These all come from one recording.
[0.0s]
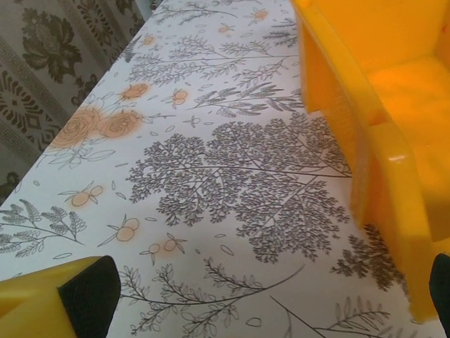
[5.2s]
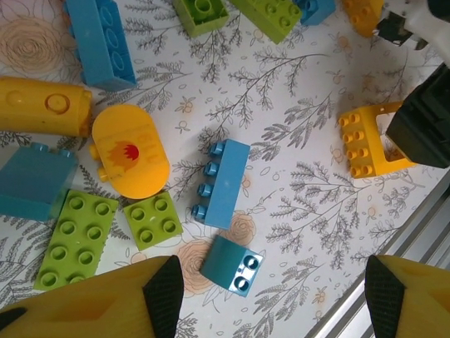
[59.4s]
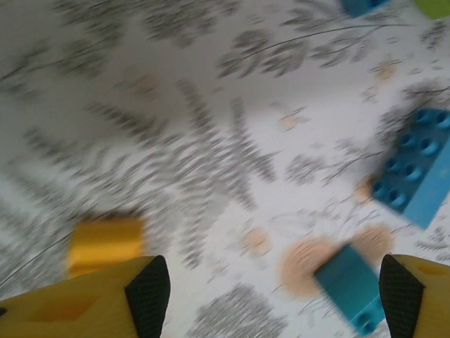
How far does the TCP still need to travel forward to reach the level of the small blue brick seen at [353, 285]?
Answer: About 6 cm along the axis.
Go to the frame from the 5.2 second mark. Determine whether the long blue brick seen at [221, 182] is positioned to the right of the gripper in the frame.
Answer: no
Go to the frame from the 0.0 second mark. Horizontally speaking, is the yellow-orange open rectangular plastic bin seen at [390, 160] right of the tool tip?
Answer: yes
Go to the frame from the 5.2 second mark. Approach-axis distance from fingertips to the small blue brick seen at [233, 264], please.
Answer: Close to 10 cm.
